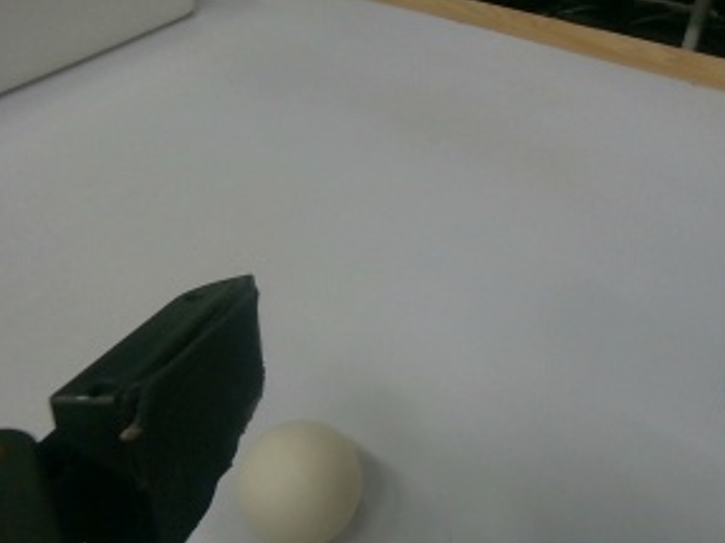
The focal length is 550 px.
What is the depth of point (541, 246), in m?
0.292
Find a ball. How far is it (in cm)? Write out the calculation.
Location: (299, 486)
Edge pixels: (249, 452), (353, 519)
Size in pixels = √((353 - 249)² + (519 - 452)²) = 124 px
Physical size ≈ 4.0 cm
Depth = focal length · physical size / size in pixels = 550 · 4.0 / 124 = 17.7 cm
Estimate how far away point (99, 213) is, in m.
0.310
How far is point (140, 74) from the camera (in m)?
0.421
